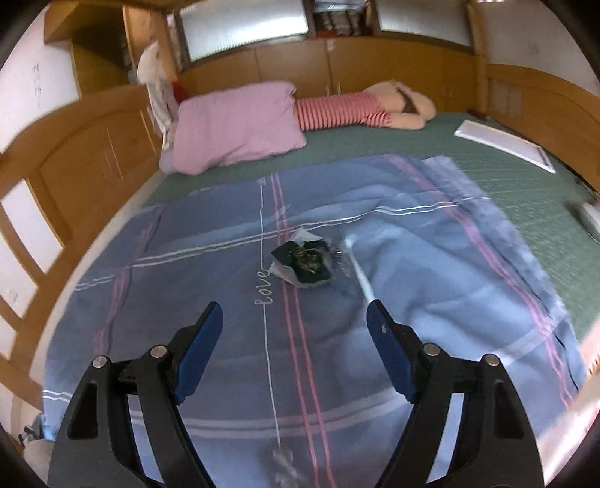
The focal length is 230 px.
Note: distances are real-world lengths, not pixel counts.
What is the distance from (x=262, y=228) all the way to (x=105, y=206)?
1.861 ft

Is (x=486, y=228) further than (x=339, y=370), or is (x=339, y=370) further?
(x=486, y=228)

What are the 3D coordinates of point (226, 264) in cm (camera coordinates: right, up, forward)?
(-11.7, -3.5, 36.8)

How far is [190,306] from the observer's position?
0.310 meters

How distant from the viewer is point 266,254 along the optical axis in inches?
14.67

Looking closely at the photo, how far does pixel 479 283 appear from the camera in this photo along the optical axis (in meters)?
0.246

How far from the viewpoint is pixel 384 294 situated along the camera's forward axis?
27.4 centimetres

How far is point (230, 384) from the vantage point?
218 millimetres

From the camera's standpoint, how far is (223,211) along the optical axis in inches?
19.61

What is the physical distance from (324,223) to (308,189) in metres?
0.140

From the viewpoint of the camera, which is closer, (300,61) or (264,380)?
(264,380)

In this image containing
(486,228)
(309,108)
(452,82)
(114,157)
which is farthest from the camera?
(452,82)

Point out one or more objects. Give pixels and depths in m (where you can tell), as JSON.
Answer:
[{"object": "pink pillow", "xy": [240, 128], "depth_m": 0.726}, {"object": "blue checked blanket", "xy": [210, 285], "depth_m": 0.338}, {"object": "striped stuffed doll", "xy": [360, 107], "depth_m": 0.836}, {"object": "green mattress", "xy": [525, 195]}]

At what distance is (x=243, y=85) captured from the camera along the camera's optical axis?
40.74 inches

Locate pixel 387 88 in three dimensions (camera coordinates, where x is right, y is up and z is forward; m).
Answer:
(0.413, 0.710, 0.821)

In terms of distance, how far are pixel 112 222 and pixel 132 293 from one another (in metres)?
0.399

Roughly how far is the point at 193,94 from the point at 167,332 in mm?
1314

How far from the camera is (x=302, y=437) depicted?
0.166 m
